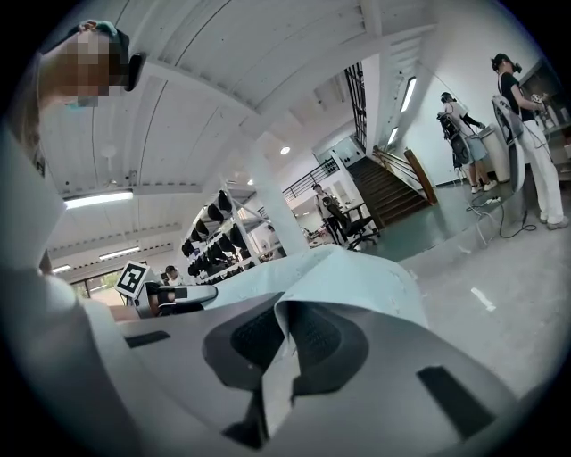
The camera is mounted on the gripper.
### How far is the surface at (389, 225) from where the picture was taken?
about 263.1 cm

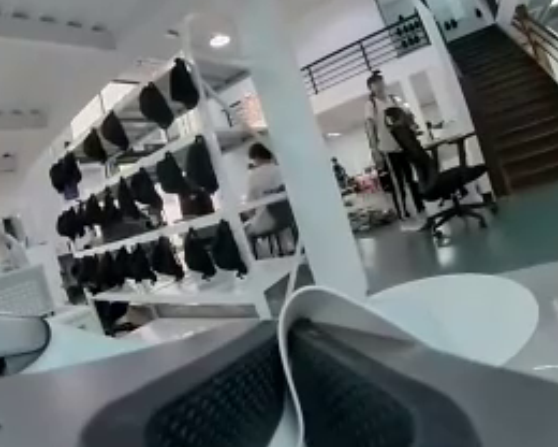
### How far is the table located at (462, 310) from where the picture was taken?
about 70.5 cm

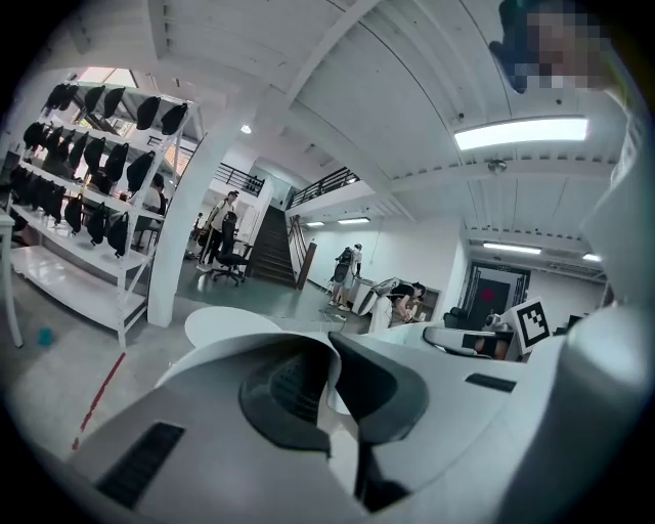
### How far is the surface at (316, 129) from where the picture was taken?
about 167.1 cm

